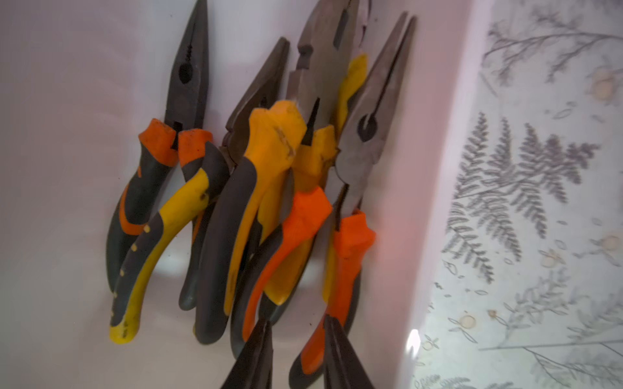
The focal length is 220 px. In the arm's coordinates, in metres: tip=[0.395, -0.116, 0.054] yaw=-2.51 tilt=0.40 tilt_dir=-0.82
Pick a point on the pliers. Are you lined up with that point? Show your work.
Pliers: pixel (371, 115)
Where the gripper would land: (307, 287)
Error right in the picture ≈ 0.028 m
Error up in the picture ≈ 0.084 m
Picture right, in the arm's axes = (cos(yaw), sin(yaw)) = (cos(-2.51), sin(-2.51)) = (-0.807, -0.590)
Picture up, in the arm's axes = (-sin(yaw), cos(yaw)) = (0.590, -0.807)
Move = error right · picture right + error up · picture up = 0.028 · (-0.807, -0.590) + 0.084 · (0.590, -0.807) = (0.027, -0.084) m
New position = tip + move = (0.395, -0.116) + (0.027, -0.084) = (0.422, -0.200) m
Length of the move = √(0.027² + (-0.084)²) = 0.088 m
Lined up (within 0.02 m)? 0.088 ≥ 0.02, so no
